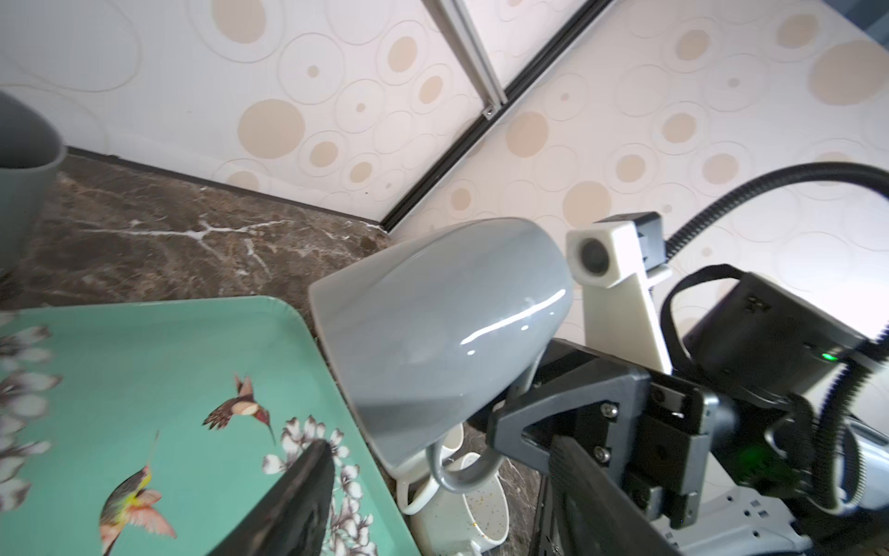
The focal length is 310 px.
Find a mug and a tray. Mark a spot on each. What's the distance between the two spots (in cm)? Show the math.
Mug: at (461, 524), depth ≈ 33.7 cm
Tray: at (137, 375), depth ≈ 26.1 cm
Gap across the image ≈ 32.8 cm
Depth gap = 33.7 - 26.1 = 7.6 cm
Total distance = √(gap across the image² + depth gap²) = √(32.8² + 7.6²) = 33.7 cm
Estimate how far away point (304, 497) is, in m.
0.075
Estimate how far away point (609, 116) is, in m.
0.709
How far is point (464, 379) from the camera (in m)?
0.109
